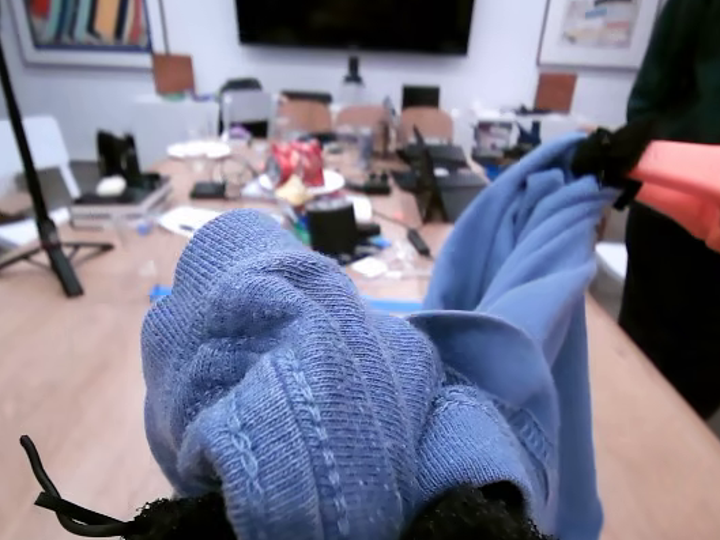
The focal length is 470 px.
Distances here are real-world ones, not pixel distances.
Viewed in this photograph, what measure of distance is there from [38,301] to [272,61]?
3.035 m

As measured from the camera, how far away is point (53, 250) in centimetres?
88.4

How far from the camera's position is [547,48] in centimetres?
324.8

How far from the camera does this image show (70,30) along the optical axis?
131.49 inches

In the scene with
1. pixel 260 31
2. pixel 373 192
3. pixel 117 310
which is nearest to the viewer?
pixel 117 310

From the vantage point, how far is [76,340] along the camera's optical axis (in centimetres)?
72.0

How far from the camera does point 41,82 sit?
3527 millimetres

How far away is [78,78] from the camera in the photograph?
11.506ft

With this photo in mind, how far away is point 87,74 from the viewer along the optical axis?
3.488 m

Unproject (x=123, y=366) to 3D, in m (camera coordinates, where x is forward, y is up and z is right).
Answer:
(0.669, -0.133, -0.325)

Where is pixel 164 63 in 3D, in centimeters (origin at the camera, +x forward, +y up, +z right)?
(329.2, 141.3, -133.2)

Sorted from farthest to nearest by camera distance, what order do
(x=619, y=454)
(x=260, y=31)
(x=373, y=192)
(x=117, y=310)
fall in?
(x=260, y=31)
(x=373, y=192)
(x=117, y=310)
(x=619, y=454)

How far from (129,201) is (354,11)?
2641 millimetres

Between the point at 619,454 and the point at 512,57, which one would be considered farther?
the point at 512,57

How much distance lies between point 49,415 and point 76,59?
12.093 ft

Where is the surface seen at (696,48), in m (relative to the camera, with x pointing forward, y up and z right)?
(0.899, 0.442, 0.668)

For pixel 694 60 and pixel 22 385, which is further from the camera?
pixel 694 60

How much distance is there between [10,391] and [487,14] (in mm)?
3466

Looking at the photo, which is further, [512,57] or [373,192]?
[512,57]

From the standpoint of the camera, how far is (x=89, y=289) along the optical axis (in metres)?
0.859

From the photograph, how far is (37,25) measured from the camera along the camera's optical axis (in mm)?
3333

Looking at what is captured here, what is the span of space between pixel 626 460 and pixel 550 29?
11.208 feet

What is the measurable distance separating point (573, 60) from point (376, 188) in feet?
8.808
